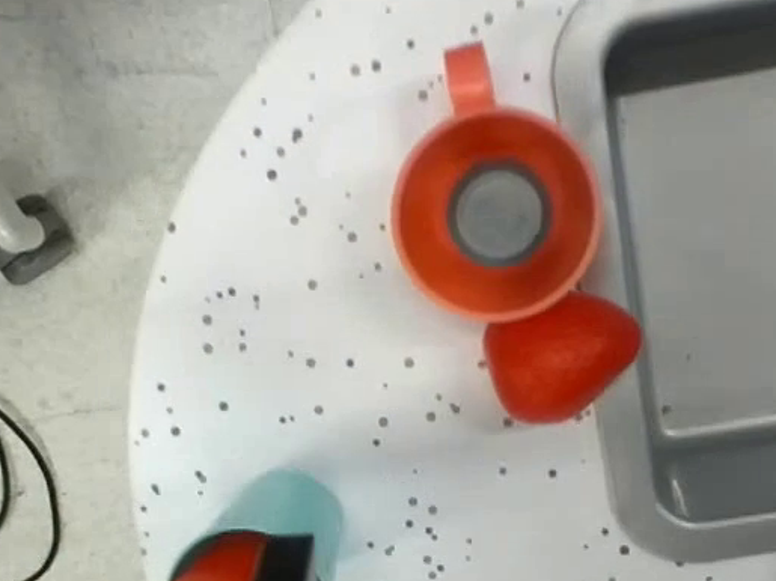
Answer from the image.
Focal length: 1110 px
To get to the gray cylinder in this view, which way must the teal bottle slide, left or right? right
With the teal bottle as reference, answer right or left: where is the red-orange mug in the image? right
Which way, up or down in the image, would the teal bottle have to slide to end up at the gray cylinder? up
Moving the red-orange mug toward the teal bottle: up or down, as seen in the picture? down
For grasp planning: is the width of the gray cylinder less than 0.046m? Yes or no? yes
